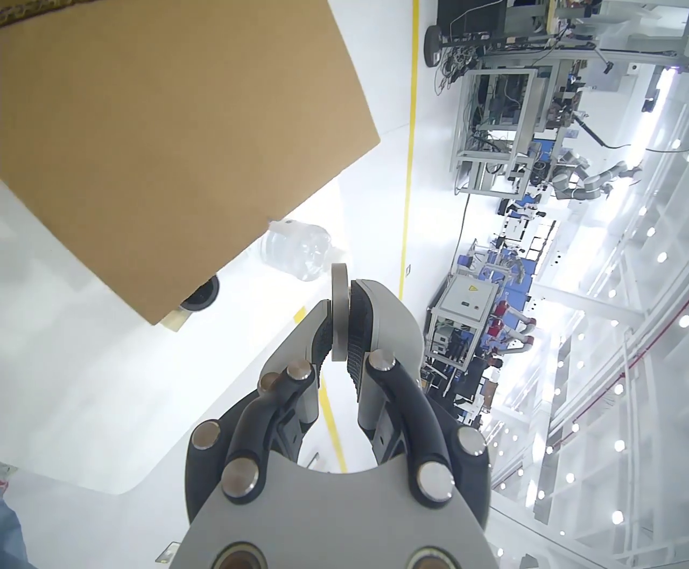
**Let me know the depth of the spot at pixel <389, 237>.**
2360 mm

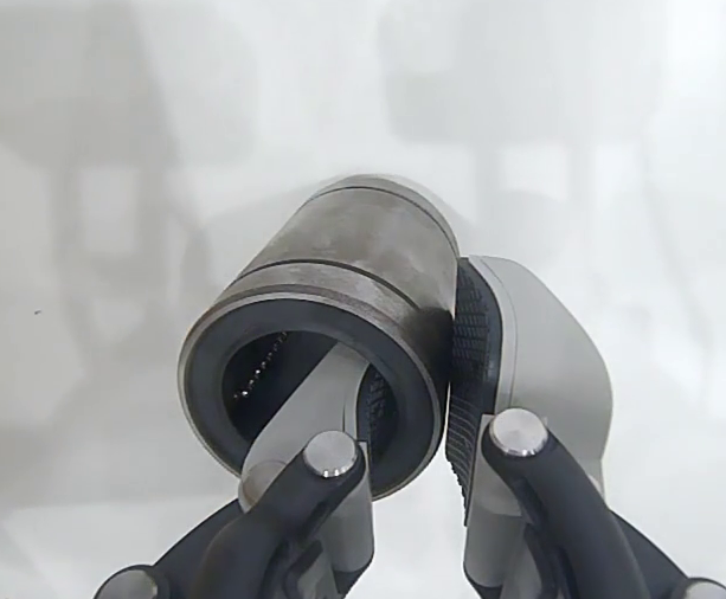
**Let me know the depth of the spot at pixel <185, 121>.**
166 mm

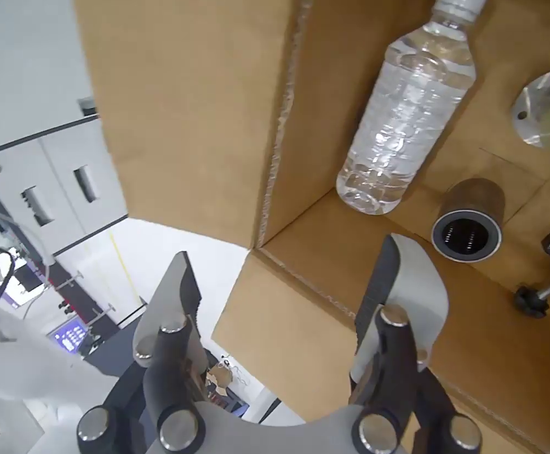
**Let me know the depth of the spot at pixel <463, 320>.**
224 mm

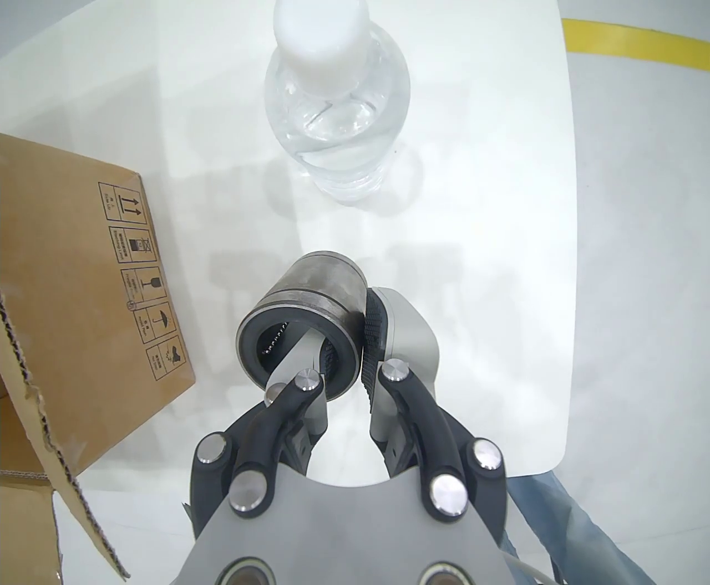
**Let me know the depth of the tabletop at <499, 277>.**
261 mm

